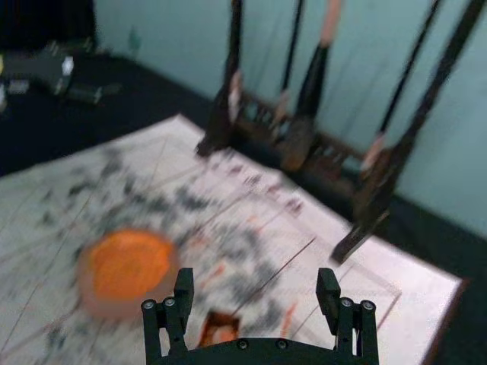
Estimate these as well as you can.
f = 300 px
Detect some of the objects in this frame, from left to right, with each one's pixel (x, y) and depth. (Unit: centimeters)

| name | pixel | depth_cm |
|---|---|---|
| orange paint dish | [127, 268] | 28.6 |
| paint brush | [297, 143] | 32.9 |
| wooden brush rack | [322, 155] | 34.5 |
| paint brush | [375, 150] | 28.0 |

